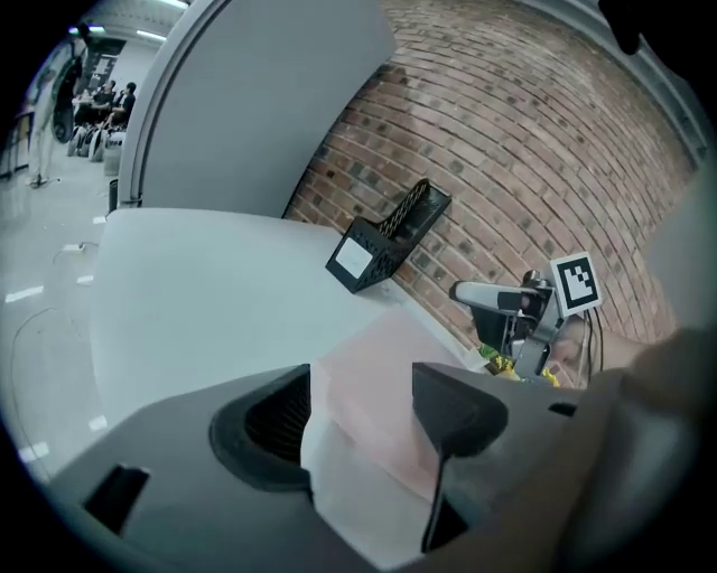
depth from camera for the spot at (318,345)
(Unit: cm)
20.3 centimeters.
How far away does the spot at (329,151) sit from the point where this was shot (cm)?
55.6 centimeters.
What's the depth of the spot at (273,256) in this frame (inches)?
11.0 inches.
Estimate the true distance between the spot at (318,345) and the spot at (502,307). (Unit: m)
0.221 meters.
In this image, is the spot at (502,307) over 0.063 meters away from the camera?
Yes.
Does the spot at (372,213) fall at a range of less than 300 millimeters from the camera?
No.
